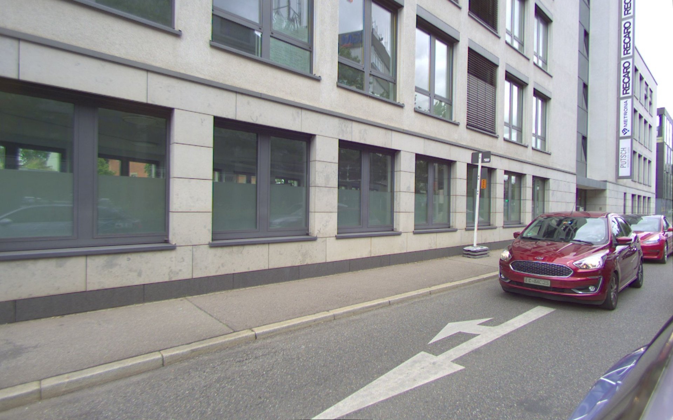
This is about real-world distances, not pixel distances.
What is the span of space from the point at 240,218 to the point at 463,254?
23.2ft

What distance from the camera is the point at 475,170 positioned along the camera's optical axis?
34.5 feet

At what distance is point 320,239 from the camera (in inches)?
278

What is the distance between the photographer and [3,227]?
4169mm

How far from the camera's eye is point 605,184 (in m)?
21.9

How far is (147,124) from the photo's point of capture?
6.92m

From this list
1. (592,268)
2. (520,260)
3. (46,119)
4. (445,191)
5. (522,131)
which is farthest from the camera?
(522,131)

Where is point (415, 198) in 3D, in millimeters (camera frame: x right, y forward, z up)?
(2164, 9040, 195)

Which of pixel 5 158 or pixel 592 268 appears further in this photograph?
pixel 592 268

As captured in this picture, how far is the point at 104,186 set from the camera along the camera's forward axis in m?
4.87

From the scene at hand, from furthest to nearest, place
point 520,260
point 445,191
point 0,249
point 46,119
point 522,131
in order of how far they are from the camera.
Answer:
point 522,131
point 445,191
point 46,119
point 520,260
point 0,249

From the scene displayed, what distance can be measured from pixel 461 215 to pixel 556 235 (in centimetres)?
441

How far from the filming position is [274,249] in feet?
20.8

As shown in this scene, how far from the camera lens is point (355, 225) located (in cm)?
795

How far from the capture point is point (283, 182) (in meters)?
6.75

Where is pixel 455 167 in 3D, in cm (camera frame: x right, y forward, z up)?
(374, 1055, 113)

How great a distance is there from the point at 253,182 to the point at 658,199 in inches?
1815

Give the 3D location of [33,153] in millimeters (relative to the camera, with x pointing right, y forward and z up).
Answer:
(-3729, 4340, 632)

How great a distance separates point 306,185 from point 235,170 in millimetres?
1580

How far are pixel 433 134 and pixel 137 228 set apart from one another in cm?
751

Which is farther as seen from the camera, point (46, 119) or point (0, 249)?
point (46, 119)

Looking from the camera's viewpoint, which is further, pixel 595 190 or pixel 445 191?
pixel 595 190

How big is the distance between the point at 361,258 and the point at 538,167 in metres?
10.8
